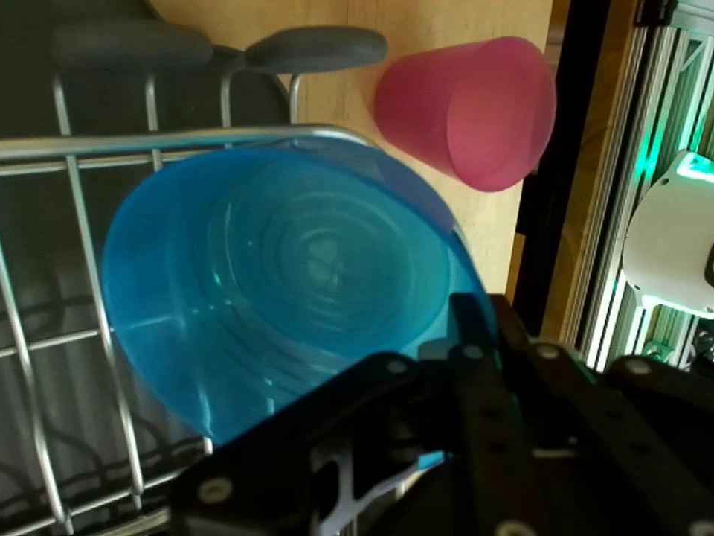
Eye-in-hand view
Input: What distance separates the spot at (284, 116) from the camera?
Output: about 29.6 cm
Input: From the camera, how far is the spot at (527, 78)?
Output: about 28.2 cm
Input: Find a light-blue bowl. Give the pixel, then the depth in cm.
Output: (313, 252), 19.6 cm
